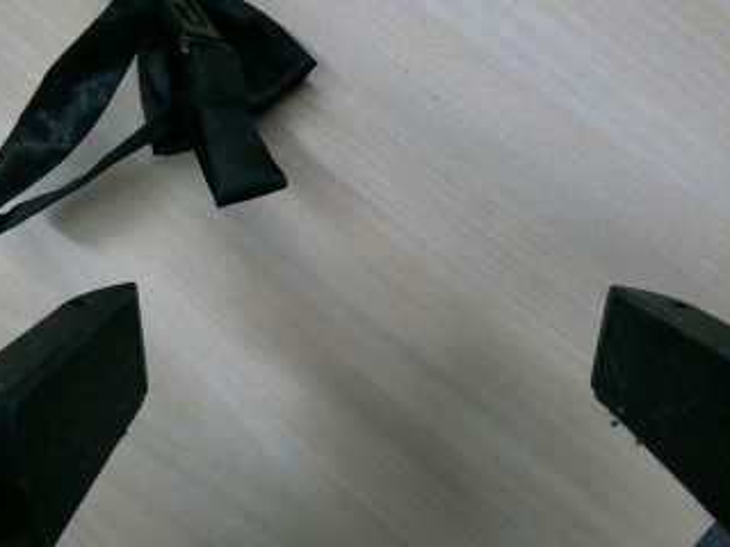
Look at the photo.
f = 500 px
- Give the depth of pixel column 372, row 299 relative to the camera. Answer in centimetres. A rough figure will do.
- It's 14 centimetres away.
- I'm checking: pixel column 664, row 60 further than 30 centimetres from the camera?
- No.
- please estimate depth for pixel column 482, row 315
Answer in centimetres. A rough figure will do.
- I'd estimate 14 centimetres.
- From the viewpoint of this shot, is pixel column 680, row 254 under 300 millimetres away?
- Yes.
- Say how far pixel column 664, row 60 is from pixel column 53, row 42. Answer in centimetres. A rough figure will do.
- It's about 17 centimetres.
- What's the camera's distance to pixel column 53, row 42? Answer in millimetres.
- Around 140 millimetres.
